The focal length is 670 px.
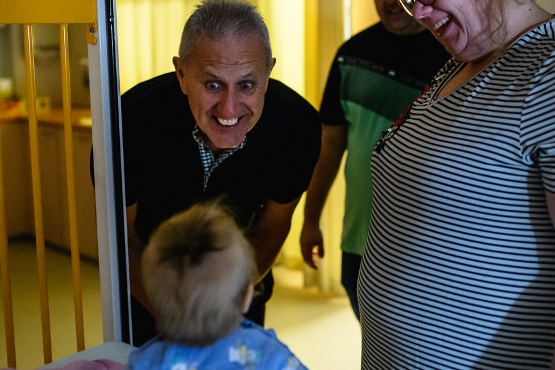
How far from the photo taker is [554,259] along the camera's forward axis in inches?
34.9

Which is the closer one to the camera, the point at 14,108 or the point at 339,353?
the point at 339,353

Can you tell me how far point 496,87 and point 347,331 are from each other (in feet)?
8.16

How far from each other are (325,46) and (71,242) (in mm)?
2249

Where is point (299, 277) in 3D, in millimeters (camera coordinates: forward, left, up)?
(4085, -133, -570)

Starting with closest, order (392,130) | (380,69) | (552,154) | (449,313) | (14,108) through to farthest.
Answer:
(552,154)
(449,313)
(392,130)
(380,69)
(14,108)

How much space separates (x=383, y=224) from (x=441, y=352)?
0.23m

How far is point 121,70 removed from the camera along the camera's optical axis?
4477 mm

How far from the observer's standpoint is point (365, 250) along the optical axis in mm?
1205

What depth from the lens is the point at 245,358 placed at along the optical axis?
3.09ft

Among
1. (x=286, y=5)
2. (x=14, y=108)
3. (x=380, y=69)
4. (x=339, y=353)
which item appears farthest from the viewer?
(x=14, y=108)

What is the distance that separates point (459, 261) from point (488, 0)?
0.38 metres

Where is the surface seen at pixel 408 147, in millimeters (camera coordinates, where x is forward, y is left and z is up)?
(1041, -204, 58)

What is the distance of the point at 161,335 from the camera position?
37.9 inches

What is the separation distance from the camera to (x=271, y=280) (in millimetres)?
1906

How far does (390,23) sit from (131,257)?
1.04 m

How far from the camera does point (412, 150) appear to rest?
40.3 inches

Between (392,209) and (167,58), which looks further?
(167,58)

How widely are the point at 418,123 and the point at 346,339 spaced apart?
2.27 m

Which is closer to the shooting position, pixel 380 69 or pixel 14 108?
pixel 380 69

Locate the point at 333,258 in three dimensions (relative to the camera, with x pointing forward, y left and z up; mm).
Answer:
(3693, -308, -407)

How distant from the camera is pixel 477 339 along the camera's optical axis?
3.11 feet

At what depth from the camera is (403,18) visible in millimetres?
2005
